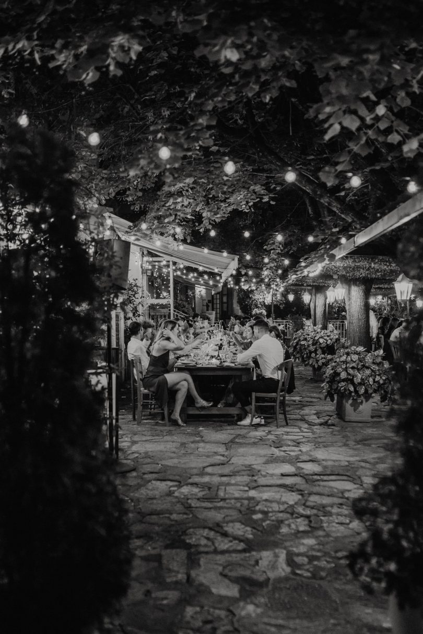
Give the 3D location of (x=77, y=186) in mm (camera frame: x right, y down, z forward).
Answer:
(-793, -770, 2992)

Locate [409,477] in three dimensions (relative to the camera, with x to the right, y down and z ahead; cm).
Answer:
(102, 82, 261)

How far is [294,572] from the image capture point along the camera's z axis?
366 centimetres

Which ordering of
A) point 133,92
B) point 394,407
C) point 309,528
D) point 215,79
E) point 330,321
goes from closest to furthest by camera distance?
point 394,407 → point 309,528 → point 215,79 → point 133,92 → point 330,321

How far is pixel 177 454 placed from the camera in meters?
6.78

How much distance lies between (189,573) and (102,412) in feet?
4.73

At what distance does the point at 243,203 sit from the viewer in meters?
11.7

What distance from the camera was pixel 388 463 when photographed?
18.5 feet

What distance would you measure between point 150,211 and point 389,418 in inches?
340

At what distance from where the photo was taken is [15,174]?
287 cm

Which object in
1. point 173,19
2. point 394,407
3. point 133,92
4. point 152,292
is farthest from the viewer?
point 152,292

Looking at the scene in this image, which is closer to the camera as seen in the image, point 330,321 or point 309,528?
point 309,528

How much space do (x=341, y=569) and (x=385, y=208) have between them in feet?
15.6

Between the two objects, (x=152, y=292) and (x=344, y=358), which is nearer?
(x=344, y=358)

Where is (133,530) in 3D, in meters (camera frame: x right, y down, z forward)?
(-0.67, 1.84, 4.38)

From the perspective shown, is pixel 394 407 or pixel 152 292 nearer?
pixel 394 407

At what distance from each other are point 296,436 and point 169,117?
503 cm

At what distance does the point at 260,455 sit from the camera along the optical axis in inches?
266

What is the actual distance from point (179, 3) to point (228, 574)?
4005 millimetres

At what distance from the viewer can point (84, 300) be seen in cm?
292

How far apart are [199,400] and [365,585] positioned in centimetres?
653

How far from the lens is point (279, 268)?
22.5 metres

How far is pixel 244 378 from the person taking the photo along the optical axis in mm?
9719
